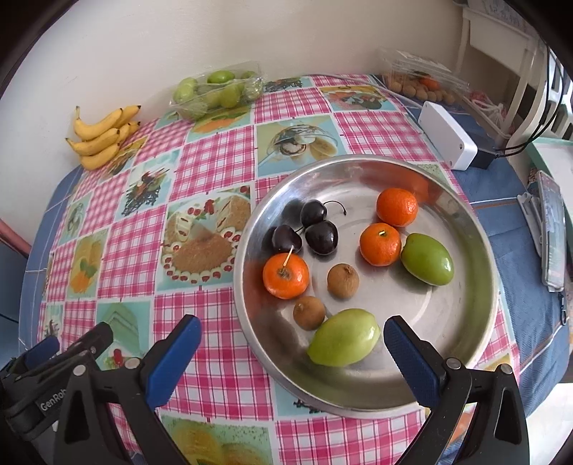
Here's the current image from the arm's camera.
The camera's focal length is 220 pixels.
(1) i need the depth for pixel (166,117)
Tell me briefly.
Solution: The camera is separated from pixel (166,117) by 39.4 centimeters.
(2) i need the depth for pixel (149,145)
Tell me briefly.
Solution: The camera is separated from pixel (149,145) by 33.8 centimeters.
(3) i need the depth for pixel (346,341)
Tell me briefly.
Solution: The camera is separated from pixel (346,341) by 13.5 centimeters.
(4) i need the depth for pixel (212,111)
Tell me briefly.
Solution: The camera is separated from pixel (212,111) by 33.6 centimeters.
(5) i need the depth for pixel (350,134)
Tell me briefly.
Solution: The camera is separated from pixel (350,134) by 26.8 centimeters.
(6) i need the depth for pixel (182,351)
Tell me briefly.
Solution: The camera is separated from pixel (182,351) by 8.1 centimeters.
